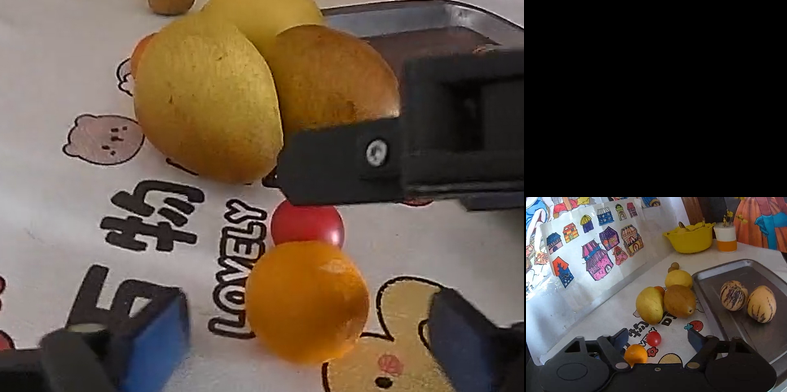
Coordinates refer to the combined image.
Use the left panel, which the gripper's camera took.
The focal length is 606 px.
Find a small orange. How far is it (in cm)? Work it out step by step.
Pixel: (306, 303)
Edge pixels: (244, 303), (369, 303)
Size in the image = 369 - 244 = 125 px
Physical size ~ 3.3 cm
Distance from the camera = focal length * physical size / size in the image = 606 * 3.3 / 125 = 16.0 cm
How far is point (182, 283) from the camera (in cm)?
18.0
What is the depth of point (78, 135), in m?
0.235
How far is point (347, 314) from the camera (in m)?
0.152
